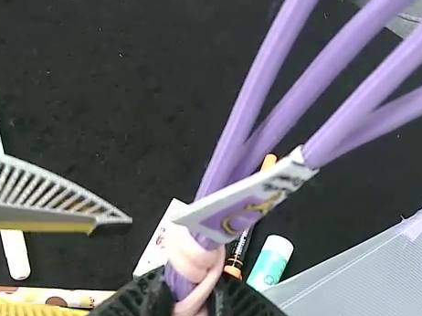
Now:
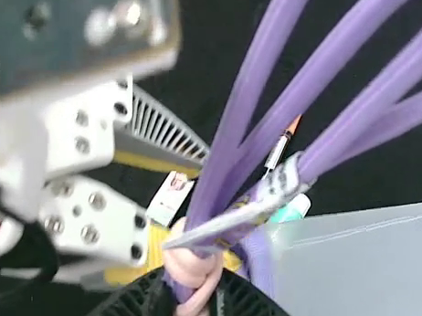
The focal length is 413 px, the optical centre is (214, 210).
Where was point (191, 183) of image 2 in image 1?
hidden
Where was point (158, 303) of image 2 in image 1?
on the gripper
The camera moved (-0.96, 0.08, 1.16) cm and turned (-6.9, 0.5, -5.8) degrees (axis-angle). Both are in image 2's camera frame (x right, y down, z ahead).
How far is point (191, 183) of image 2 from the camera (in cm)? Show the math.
Same point in image 1: hidden, so can't triangulate
Depth ≈ 26.7 cm
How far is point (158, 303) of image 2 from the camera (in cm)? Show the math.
Same point in image 1: it moves with the camera, so can't triangulate
Depth ≈ 10.9 cm
